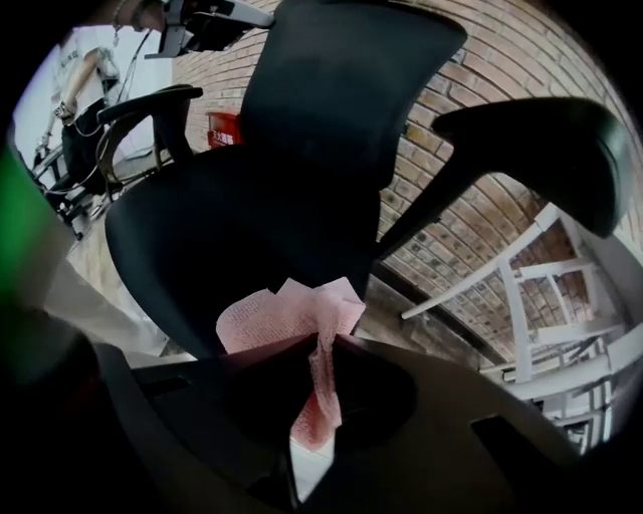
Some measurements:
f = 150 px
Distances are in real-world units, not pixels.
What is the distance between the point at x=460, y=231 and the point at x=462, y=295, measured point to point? Approximately 31.8 centimeters.
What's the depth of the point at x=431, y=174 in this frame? About 37.7 centimeters.
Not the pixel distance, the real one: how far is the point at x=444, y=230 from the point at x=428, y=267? About 17.7 centimeters, straight-line.
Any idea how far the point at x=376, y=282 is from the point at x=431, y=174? 52.2 centimeters or so.
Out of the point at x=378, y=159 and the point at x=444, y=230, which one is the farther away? The point at x=444, y=230 is further away.
